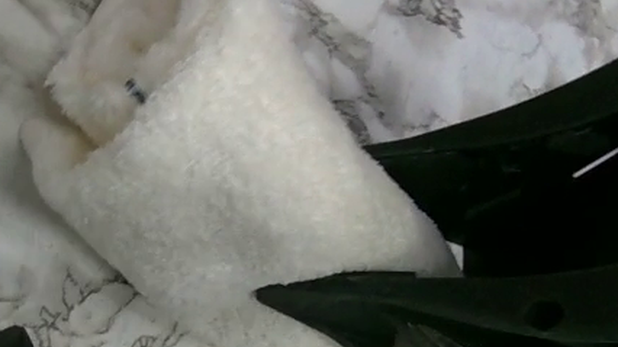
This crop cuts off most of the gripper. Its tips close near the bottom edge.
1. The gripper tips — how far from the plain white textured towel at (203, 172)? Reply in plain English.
About 1.5 in.
